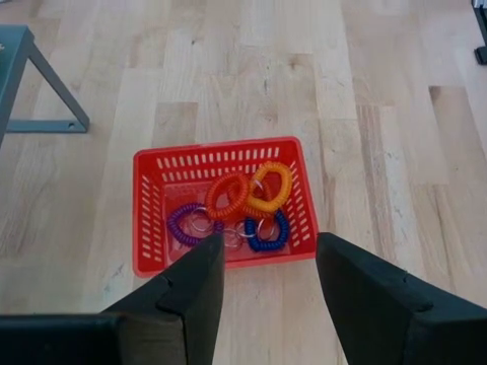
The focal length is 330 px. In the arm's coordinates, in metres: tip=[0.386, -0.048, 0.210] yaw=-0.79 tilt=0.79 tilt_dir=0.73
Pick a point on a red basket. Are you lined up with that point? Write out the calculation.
Red basket: at (218, 203)
Spot straight below the gripper: (242, 304)
Offset right in the image ≈ -0.024 m
Offset up in the image ≈ 0.095 m
Image right, in the arm's axes = (cos(yaw), sin(yaw)) = (cos(-0.79), sin(-0.79)) = (0.704, -0.710)
Image up, in the arm's axes = (-sin(yaw), cos(yaw)) = (0.710, 0.704)
Move = offset right * image right + offset up * image up = -0.024 * (0.704, -0.710) + 0.095 * (0.710, 0.704) = (0.051, 0.084) m
Target = tip + move = (0.386, -0.048) + (0.051, 0.084) = (0.437, 0.036) m
Length of the move = sqrt(0.051^2 + 0.084^2) = 0.098 m
Lined up (within 0.02 m)? 0.098 >= 0.02, so no
